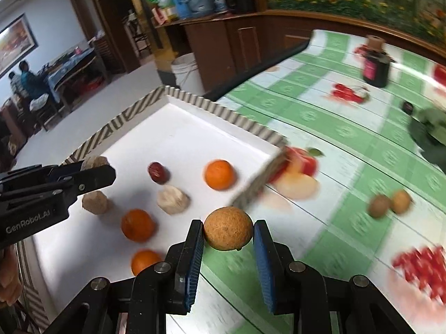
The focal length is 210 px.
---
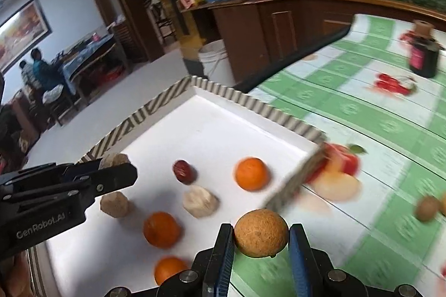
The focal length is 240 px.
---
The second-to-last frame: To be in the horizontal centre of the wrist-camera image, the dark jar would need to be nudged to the left.
